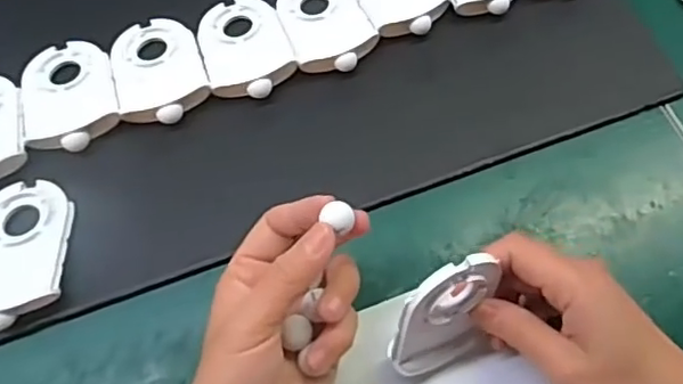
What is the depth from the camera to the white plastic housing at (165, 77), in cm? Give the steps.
Edge pixels: (159, 18), (159, 122)
Physical size across the line of sight ≈ 7.2 cm
Apparent size = 122 - 18 = 104 px
Focal length ≈ 660 px
Depth = focal length * physical size / apparent size = 660 * 7.2 / 104 = 45.7 cm
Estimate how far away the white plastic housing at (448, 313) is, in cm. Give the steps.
Edge pixels: (466, 256), (431, 373)
Physical size across the line of sight ≈ 6.2 cm
Apparent size = sqrt((466 - 431)^2 + (373 - 256)^2) = 122 px
Depth = focal length * physical size / apparent size = 660 * 6.2 / 122 = 33.5 cm
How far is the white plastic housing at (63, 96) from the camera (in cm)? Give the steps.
Edge pixels: (71, 41), (70, 152)
Physical size across the line of sight ≈ 7.5 cm
Apparent size = sqrt((71 - 70)^2 + (152 - 41)^2) = 111 px
Depth = focal length * physical size / apparent size = 660 * 7.5 / 111 = 44.6 cm
